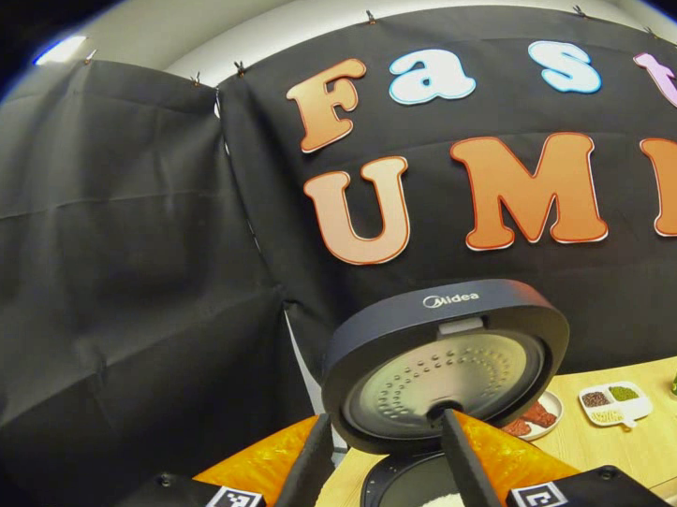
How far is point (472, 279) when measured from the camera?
0.665m

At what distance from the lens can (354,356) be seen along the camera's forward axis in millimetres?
184

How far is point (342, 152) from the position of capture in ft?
2.698

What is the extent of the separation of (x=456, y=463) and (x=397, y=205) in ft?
2.320

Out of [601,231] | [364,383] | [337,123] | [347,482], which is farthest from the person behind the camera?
[337,123]

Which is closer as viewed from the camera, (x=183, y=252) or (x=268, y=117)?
(x=183, y=252)

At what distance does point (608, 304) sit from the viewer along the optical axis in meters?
0.489

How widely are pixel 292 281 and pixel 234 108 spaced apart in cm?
82.1

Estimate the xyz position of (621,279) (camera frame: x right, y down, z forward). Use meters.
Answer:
(0.657, 0.042, 0.468)

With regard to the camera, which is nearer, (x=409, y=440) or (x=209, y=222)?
(x=409, y=440)

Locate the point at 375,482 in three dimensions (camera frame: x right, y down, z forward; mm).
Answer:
(30, 286, 238)

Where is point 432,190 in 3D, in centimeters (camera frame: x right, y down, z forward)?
(22.1, -17.9, 68.8)

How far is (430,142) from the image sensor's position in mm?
678

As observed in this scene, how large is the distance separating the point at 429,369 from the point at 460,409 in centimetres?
8.9

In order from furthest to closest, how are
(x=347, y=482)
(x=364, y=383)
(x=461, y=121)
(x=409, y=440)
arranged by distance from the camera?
1. (x=461, y=121)
2. (x=347, y=482)
3. (x=409, y=440)
4. (x=364, y=383)

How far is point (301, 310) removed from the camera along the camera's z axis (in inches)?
40.60

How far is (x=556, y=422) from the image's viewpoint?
358 millimetres

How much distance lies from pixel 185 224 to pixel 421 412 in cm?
78.2

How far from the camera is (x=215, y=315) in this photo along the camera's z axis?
759mm

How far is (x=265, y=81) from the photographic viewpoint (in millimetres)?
969

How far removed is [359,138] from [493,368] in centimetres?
75.0

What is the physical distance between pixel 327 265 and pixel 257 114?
710 mm

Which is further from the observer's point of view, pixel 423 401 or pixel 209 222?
pixel 209 222
